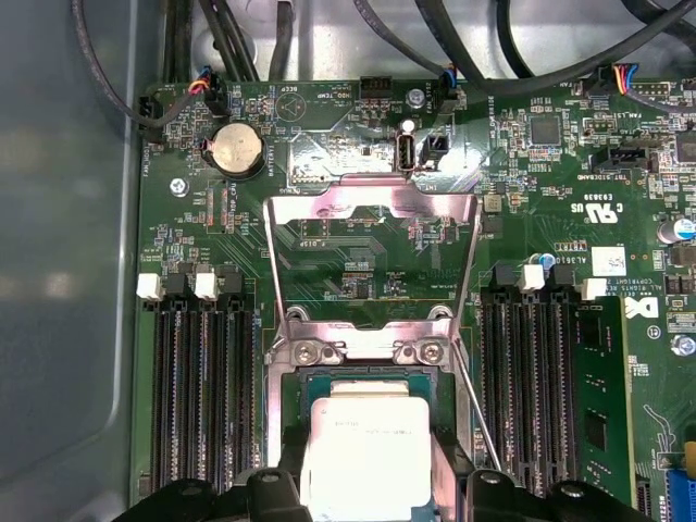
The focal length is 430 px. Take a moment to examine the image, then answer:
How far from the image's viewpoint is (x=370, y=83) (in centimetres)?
17.1

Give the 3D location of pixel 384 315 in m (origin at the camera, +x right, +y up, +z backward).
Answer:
(0.015, -0.019, -0.166)

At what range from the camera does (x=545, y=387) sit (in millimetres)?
159

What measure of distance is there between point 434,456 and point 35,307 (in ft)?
0.427

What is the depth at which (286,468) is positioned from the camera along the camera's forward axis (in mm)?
116

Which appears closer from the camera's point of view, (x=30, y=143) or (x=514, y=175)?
(x=30, y=143)

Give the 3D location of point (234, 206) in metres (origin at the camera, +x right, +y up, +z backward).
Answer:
(-0.044, 0.023, -0.171)

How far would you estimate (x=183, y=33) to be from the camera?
19.4cm

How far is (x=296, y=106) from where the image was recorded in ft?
0.572

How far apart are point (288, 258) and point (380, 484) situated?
8.9 centimetres

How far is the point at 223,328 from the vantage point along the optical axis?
163mm

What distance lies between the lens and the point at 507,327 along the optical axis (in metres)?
0.162

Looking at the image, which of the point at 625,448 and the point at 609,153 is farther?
the point at 609,153

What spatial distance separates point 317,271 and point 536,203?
90 mm

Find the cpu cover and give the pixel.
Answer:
[374, 202]

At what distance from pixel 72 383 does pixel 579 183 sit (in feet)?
0.638

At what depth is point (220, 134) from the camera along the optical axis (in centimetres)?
16.8
